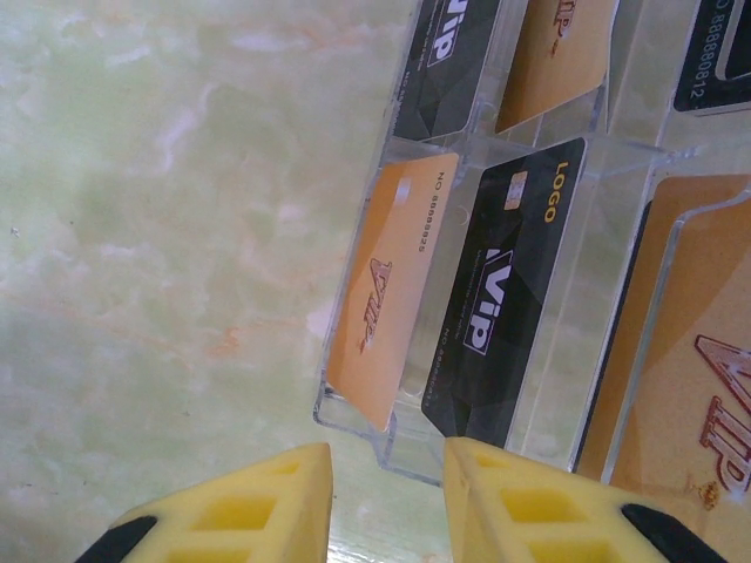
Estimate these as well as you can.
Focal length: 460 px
Moving the black VIP card located at <499, 311> only sideways to close the gap with the orange-gold card located at <381, 293>, does it go left or right? Return JSON.
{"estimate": "left"}
To place a cup beside the orange-gold card located at <381, 293> on the side away from the black VIP card located at <499, 311>, should it go left or right of the orange-gold card located at <381, 293> in the image? Return JSON.
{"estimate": "left"}
